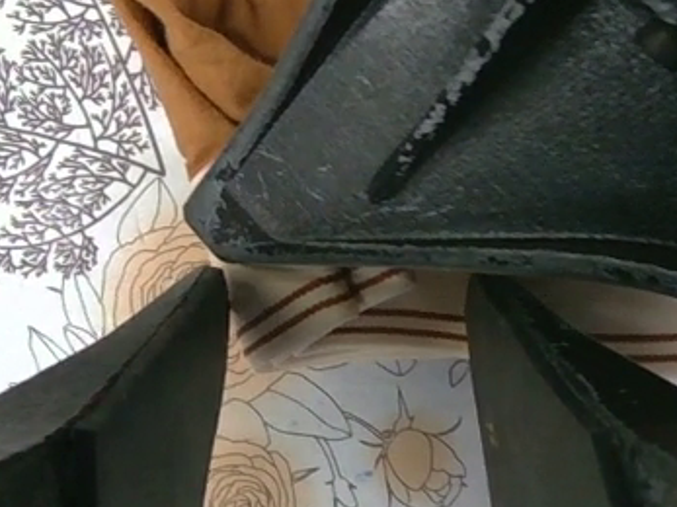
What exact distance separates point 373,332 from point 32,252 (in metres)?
0.072

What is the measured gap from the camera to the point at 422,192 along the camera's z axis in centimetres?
12.0

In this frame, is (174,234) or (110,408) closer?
(110,408)

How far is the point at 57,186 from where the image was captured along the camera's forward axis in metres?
0.172

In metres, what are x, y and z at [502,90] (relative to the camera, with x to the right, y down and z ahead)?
(0.021, -0.021, 0.109)

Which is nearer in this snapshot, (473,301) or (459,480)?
(473,301)

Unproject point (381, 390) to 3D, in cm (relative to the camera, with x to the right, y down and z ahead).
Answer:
(0.9, 2.8, 18.0)

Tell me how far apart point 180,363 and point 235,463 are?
0.078 m

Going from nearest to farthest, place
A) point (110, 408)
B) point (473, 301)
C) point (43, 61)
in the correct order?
point (110, 408)
point (473, 301)
point (43, 61)

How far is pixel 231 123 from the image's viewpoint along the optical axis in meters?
0.150

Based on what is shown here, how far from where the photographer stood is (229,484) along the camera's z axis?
182mm

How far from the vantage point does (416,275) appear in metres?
0.171

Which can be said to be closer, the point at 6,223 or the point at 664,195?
the point at 664,195

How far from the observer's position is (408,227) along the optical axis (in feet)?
0.404

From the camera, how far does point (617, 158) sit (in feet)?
0.343

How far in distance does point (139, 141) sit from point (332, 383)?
0.064m

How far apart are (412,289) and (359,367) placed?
2.1cm

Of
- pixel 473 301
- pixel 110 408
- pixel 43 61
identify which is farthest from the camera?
pixel 43 61

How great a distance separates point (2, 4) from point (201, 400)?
9.6 cm

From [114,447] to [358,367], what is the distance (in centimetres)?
10.0

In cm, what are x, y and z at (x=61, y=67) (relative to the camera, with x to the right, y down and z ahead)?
(-5.6, -3.8, 16.9)

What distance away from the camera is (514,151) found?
0.111 m

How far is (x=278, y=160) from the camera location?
5.08 inches
